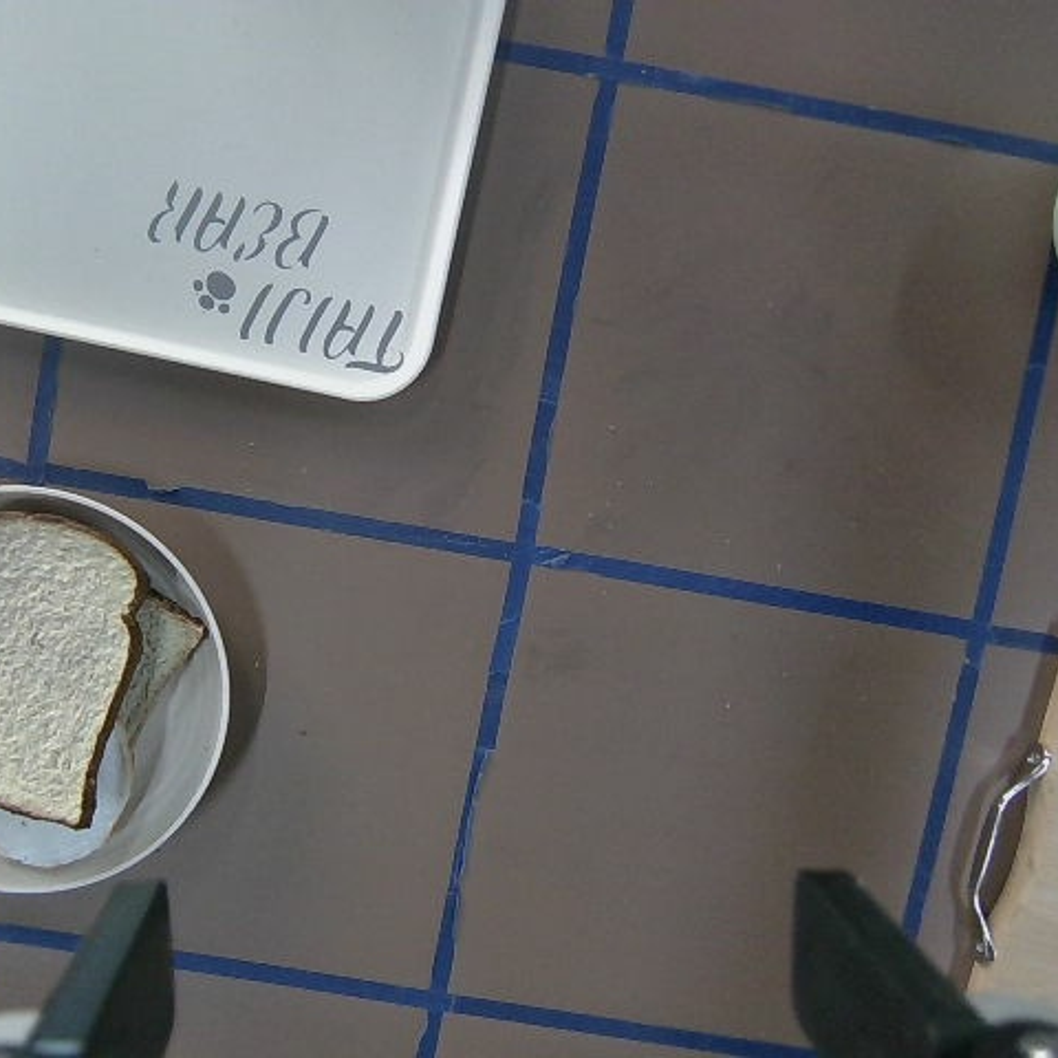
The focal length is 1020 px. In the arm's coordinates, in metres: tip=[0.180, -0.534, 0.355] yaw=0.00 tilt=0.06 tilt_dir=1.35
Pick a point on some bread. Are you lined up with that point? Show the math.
Bread: pixel (25, 644)
Spot straight below the gripper: (417, 621)
Offset right in the image ≈ -0.185 m
Offset up in the image ≈ -0.004 m
Image right, in the arm's axes = (cos(yaw), sin(yaw)) = (cos(0.00), sin(0.00)) = (1.000, 0.000)
Image up, in the arm's axes = (-sin(yaw), cos(yaw)) = (0.000, 1.000)
Move = offset right × image right + offset up × image up = -0.185 × (1.000, 0.000) + (-0.004) × (0.000, 1.000) = (-0.185, -0.004) m
Goal = tip + move = (0.180, -0.534) + (-0.185, -0.004) = (-0.005, -0.538) m
Length of the move = √((-0.185)² + (-0.004)²) = 0.185 m
Lined up (within 0.02 m)? 0.185 ≥ 0.02, so no
